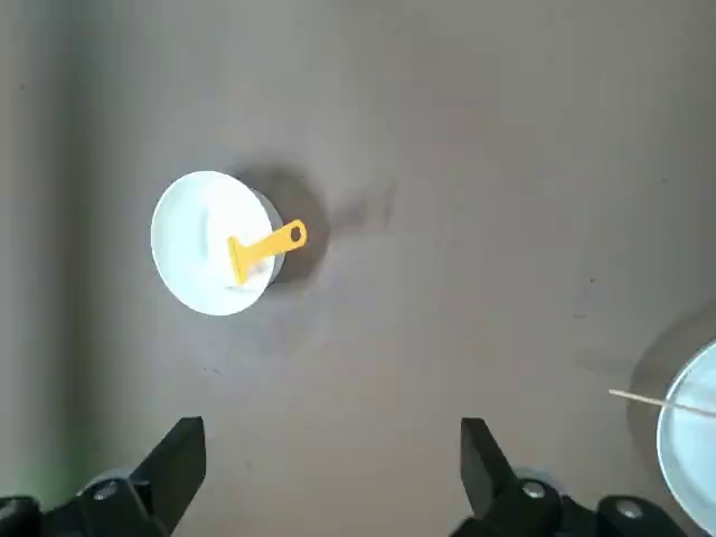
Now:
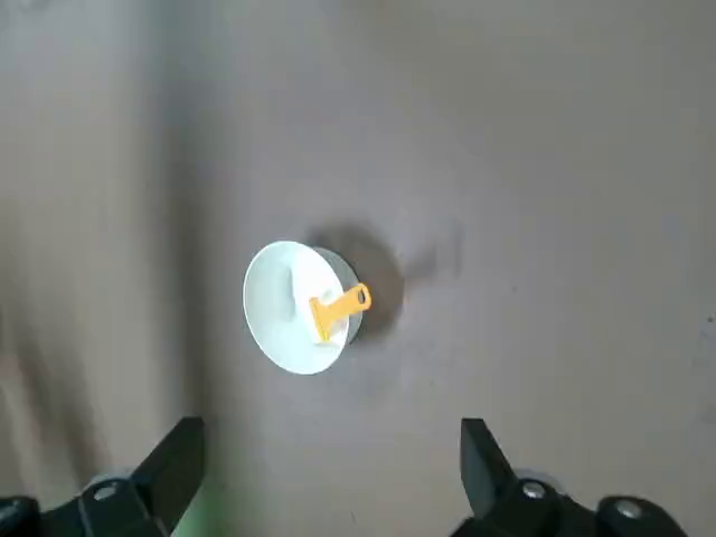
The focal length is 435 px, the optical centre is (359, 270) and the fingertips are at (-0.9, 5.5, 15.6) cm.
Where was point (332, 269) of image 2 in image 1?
[262, 204]
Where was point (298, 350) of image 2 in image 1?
[208, 291]
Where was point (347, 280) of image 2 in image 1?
[273, 220]
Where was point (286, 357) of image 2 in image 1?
[195, 297]
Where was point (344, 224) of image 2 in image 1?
[273, 163]
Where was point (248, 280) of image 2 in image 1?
[160, 211]
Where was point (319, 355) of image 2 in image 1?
[232, 297]
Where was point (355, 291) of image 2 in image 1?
[289, 228]
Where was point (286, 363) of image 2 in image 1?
[195, 303]
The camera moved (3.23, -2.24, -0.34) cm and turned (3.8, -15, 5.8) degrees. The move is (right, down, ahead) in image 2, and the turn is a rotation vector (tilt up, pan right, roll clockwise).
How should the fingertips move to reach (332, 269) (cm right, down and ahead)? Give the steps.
In image 1: (262, 204)
Lens distortion: small
With the camera's turn undone = (262, 204) rotated by (-3.8, 15, -5.8) degrees = (373, 239)
Parallax in x = 373 − 332 = 41 px
Pixels from centre = 373 − 359 = 14 px
Depth = (focal length × move right − pixels from centre × move ahead) / parallax = (435 × 3.23 − 14 × (-0.34)) / 41 = (1405.05 − (-4.76)) / 41 = 1409.81 / 41 = 34.4 cm
Right of the camera = (x − centre x) × depth / focal length = (332 − 359) × 34.4 / 435 = -2.1 cm
Down from the camera = (y − centre y) × depth / focal length = (269 − 270) × 34.4 / 435 = -0.1 cm
Offset = (right, down, depth) − fingertips = (-2.1, -0.1, 34.4) − (-0.9, 5.5, 15.6) = (-1.2, -5.6, 18.8) cm
Between the fingers? no
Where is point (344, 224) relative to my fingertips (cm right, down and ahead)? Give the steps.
In image 1: (273, 163)
Lens distortion: small
With the camera's turn undone = (273, 163) rotated by (-3.8, 15, -5.8) degrees = (380, 198)
Parallax in x = 380 − 344 = 36 px
Pixels from centre = 380 − 359 = 21 px
Depth = (focal length × move right − pixels from centre × move ahead) / parallax = (435 × 3.23 − 21 × (-0.34)) / 36 = (1405.05 − (-7.14)) / 36 = 1412.19 / 36 = 39.2 cm
Right of the camera = (x − centre x) × depth / focal length = (344 − 359) × 39.2 / 435 = -1.4 cm
Down from the camera = (y − centre y) × depth / focal length = (224 − 270) × 39.2 / 435 = -4.1 cm
Offset = (right, down, depth) − fingertips = (-1.4, -4.1, 39.2) − (-0.9, 5.5, 15.6) = (-0.5, -9.6, 23.6) cm
Between the fingers? no
